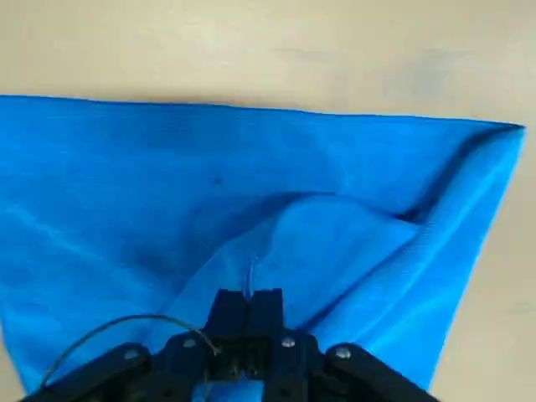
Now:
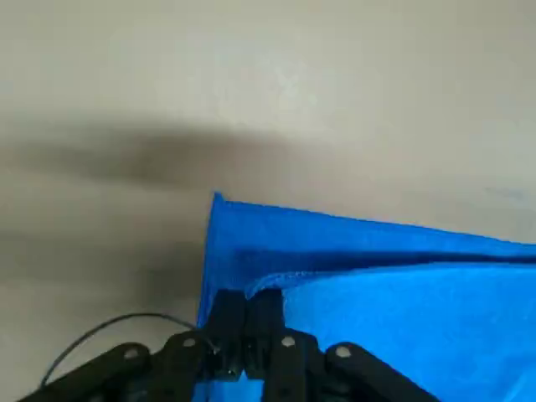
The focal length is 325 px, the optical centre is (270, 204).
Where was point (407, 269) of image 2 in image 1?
[199, 153]
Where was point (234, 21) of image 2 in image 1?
out of view
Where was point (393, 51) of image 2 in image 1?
out of view
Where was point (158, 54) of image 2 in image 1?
out of view
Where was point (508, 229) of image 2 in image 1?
[319, 97]
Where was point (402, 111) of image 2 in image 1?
out of view
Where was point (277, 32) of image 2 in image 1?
out of view
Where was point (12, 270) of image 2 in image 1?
out of view
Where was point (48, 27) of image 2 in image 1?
out of view
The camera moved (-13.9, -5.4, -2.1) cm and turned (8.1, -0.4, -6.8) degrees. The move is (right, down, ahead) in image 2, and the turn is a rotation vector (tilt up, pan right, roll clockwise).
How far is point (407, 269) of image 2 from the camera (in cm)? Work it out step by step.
In image 1: (199, 153)
Lens distortion: small
Corrected for the turn = (199, 153) rotated by (-8.1, 0.4, 6.8) degrees = (206, 192)
Disparity in x = 206 − 407 = -201 px
Pixels from centre = 206 − 270 = -64 px
Depth = (focal length × move right − pixels from centre × move ahead) ÷ disparity = (325 × (-13.9) − (-64) × (-2.1)) ÷ (-201) = (-4517.5 − 134.4) ÷ (-201) = -4651.9 ÷ (-201) = 23.1 cm
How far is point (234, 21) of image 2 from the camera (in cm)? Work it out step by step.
In image 1: out of view, so can't triangulate
Depth by eye ≈ 18.5 cm
